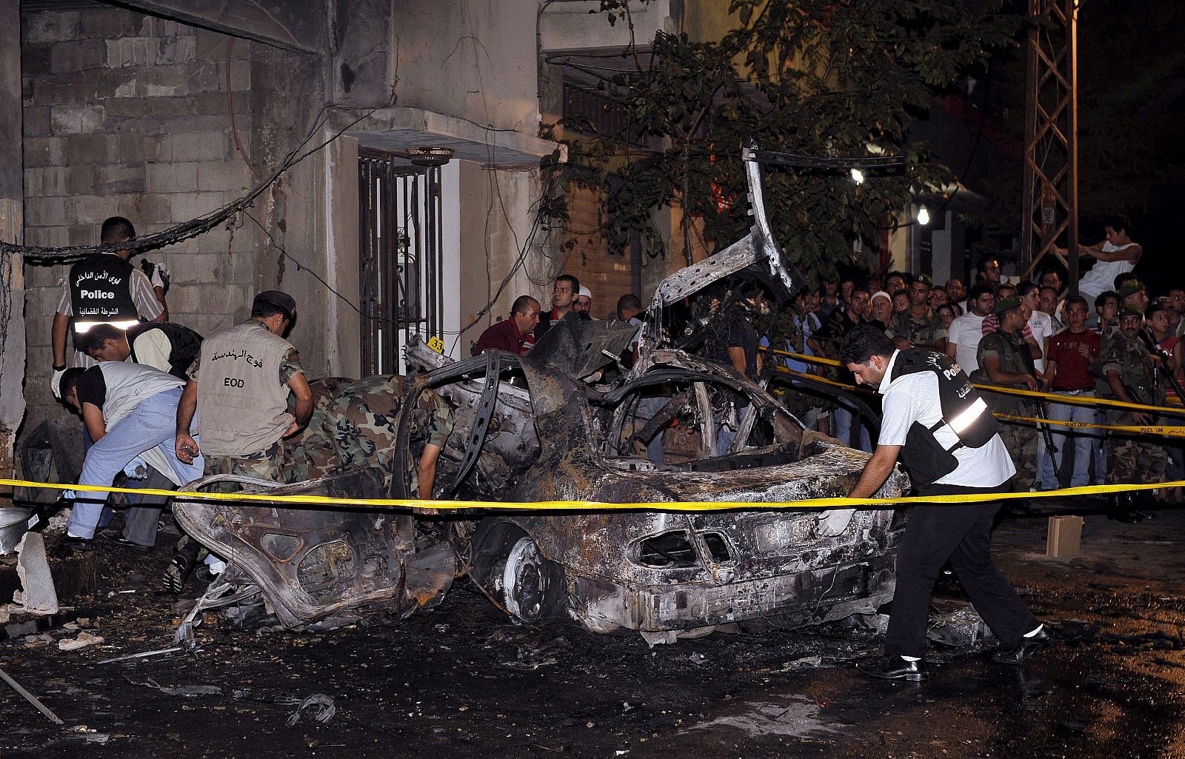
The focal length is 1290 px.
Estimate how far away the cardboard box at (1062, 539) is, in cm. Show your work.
Edges: (1064, 515), (1064, 557)
Physical span ≈ 31.8 cm
Span in pixels = 557 - 515 = 42 px
Depth = focal length × physical span / span in pixels = 1290 × 31.8 / 42 = 976.7 cm
